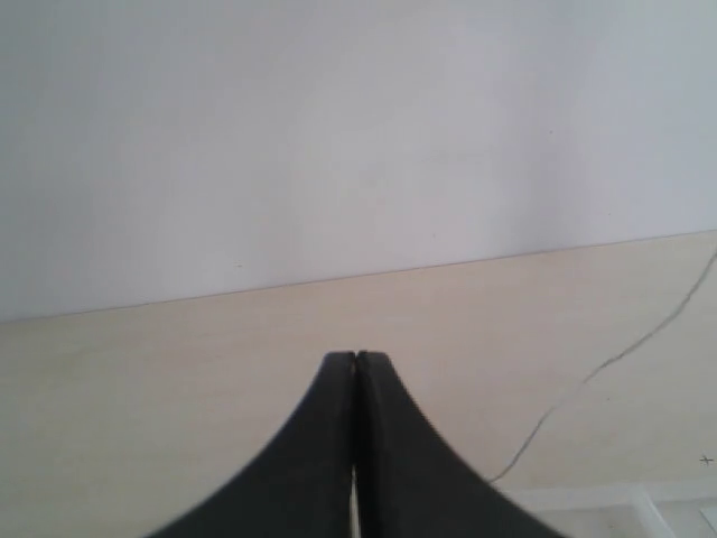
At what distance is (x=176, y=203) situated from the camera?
0.646 meters

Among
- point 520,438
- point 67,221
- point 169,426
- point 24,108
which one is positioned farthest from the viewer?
point 67,221

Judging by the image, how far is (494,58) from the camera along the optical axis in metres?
0.631

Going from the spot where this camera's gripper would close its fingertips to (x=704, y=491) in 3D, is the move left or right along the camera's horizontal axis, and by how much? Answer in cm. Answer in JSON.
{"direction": "right", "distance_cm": 22.6}

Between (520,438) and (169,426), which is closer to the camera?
(520,438)

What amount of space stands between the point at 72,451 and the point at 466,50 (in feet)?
1.803

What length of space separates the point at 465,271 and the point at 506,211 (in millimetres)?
96

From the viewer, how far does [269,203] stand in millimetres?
662

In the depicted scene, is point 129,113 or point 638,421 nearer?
point 638,421

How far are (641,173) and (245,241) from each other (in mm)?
516

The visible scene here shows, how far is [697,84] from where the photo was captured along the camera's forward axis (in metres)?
0.684

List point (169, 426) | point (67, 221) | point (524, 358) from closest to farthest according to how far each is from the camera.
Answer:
point (169, 426) → point (524, 358) → point (67, 221)

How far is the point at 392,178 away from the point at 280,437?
60.3 centimetres

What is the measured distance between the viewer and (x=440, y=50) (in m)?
0.617

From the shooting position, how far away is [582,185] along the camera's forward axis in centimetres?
71.8

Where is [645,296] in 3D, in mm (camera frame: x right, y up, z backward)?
(316, -57, -607)

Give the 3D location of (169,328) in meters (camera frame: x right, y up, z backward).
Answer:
(-0.212, -0.096, -0.630)

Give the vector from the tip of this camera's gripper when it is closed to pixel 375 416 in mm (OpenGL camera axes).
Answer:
(2, 4, 30)

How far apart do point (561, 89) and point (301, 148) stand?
12.43 inches

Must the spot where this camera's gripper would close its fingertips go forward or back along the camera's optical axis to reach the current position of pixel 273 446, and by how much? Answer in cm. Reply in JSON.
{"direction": "back", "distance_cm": 4.1}

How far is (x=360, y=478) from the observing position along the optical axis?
0.321ft

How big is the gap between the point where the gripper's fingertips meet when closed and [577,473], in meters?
0.332

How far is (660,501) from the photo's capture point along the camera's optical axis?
35.9cm

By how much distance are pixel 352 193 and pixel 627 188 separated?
36.6 cm

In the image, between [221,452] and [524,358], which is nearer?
[221,452]

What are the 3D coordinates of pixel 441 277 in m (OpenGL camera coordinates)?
(0.108, -0.042, -0.695)

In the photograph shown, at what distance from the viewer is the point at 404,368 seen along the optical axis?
0.518 metres
